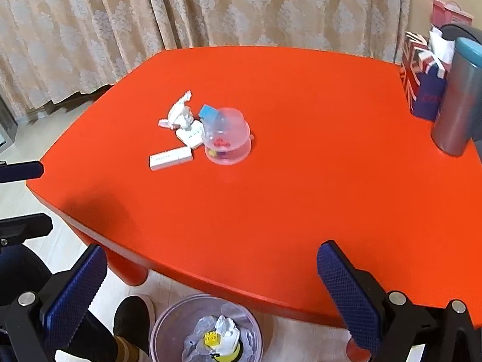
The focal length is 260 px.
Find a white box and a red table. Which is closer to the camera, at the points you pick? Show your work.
White box: pixel (169, 158), depth ≈ 32.8 cm
Red table: pixel (335, 173), depth ≈ 26.8 cm
Compare the depths: 26.8 < 32.8
Closer to the camera: red table
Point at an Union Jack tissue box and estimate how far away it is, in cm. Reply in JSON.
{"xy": [417, 78], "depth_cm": 27.2}
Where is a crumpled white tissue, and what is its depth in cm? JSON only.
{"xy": [180, 111], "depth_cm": 34.8}
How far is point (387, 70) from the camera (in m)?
0.405
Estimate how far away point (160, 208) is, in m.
0.286
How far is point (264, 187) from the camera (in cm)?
27.7
